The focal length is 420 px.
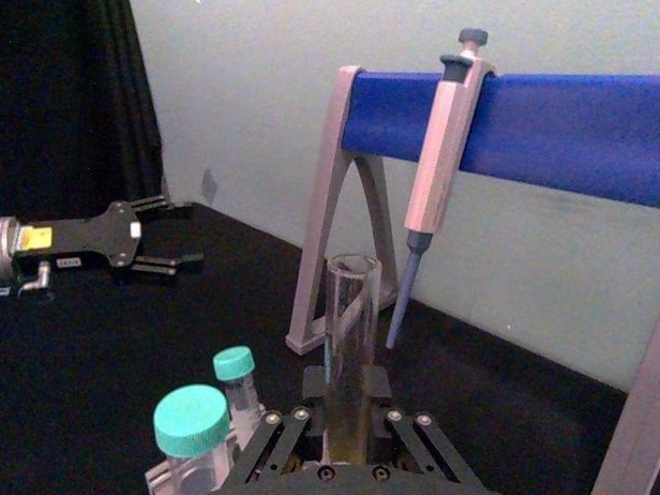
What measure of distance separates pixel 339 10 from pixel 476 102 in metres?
0.291

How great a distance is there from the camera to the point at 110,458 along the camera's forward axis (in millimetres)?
315

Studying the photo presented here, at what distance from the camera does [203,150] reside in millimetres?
831

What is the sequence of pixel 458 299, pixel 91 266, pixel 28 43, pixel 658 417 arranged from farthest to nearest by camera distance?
pixel 28 43 > pixel 458 299 > pixel 91 266 > pixel 658 417

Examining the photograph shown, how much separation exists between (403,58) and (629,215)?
0.870 feet

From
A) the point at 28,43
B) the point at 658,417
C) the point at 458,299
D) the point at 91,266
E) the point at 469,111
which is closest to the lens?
the point at 658,417

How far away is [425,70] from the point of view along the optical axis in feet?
1.432

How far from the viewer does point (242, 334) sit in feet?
1.526

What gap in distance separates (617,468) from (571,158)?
18.1 cm

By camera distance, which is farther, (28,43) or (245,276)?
(28,43)

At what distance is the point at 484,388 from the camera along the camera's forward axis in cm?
38.5

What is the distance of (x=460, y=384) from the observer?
39.0cm

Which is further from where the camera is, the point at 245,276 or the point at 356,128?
the point at 245,276

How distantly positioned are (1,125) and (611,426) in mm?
1048

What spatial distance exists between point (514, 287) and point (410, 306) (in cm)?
12.5

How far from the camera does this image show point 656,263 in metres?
0.341

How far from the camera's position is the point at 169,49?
80.3cm

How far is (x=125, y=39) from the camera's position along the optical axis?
0.868 meters

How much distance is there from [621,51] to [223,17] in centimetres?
55.7

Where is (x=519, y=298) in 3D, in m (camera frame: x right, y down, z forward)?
(0.194, 0.053, 0.435)

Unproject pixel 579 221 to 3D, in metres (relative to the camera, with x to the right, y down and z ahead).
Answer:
(0.220, -0.023, 0.373)

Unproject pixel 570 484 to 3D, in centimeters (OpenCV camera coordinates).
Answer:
(17.0, 16.8, 29.8)

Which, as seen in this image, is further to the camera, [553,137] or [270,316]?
[270,316]
